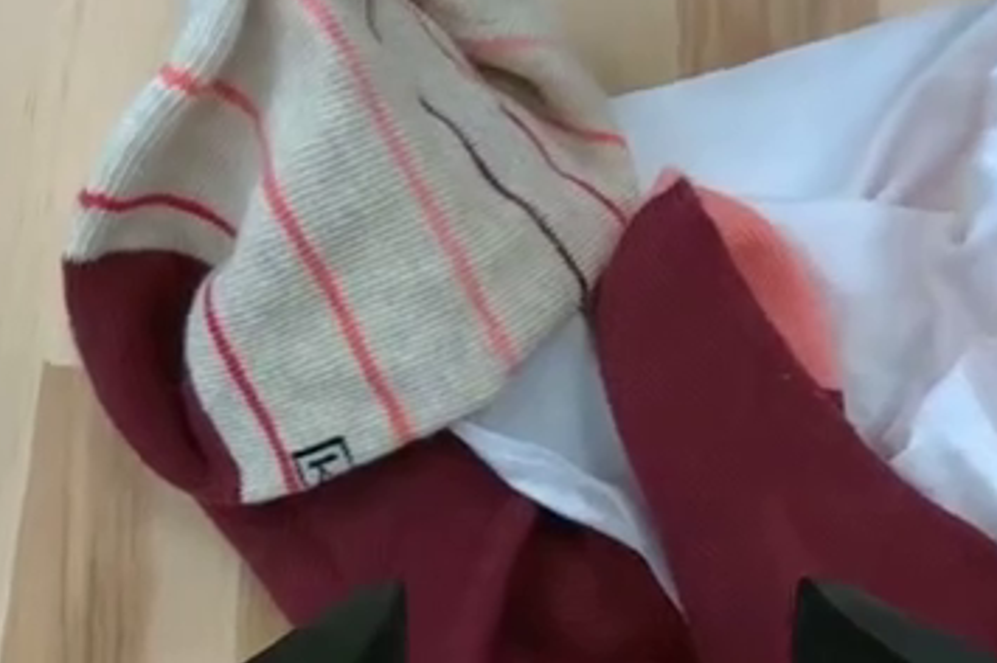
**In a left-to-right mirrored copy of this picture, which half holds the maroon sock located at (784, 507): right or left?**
left

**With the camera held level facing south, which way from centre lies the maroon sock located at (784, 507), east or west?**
west

